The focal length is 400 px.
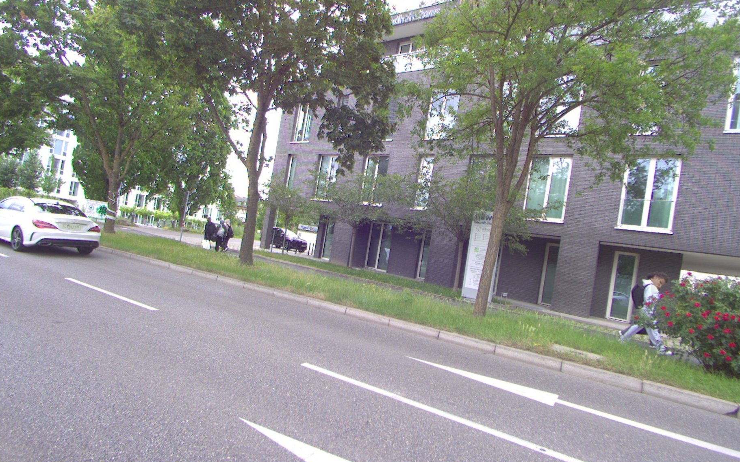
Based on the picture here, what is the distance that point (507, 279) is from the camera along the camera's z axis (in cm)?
1849

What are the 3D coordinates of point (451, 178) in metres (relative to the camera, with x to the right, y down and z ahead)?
(3.86, -2.40, 19.20)

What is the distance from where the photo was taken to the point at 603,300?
16220 millimetres

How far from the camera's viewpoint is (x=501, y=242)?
889 cm

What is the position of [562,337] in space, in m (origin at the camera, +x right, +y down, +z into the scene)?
(3.69, 1.98, 7.67)

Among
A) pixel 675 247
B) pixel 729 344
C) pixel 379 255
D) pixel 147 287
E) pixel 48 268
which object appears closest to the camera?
pixel 729 344

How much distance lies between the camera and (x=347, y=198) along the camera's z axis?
1714 centimetres

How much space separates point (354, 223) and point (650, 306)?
12636mm

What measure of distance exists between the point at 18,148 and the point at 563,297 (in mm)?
34665

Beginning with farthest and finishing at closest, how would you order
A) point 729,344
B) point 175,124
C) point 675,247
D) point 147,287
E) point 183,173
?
point 183,173 → point 175,124 → point 675,247 → point 147,287 → point 729,344

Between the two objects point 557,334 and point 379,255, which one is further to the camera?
point 379,255

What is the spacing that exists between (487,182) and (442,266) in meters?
5.07

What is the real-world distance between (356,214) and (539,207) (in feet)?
27.2

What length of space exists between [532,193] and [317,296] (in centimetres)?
1217

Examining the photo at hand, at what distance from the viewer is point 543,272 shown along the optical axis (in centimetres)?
1787

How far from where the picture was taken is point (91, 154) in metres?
28.9

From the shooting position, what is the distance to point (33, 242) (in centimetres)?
999

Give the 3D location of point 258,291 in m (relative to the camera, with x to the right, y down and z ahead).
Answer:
(-2.61, 1.37, 9.33)

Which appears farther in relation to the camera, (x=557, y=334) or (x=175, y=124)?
(x=175, y=124)

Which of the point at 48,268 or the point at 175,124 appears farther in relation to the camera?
the point at 175,124

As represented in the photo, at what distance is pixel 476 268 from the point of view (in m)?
13.8

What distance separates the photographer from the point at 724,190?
44.0 feet

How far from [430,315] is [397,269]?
557 inches
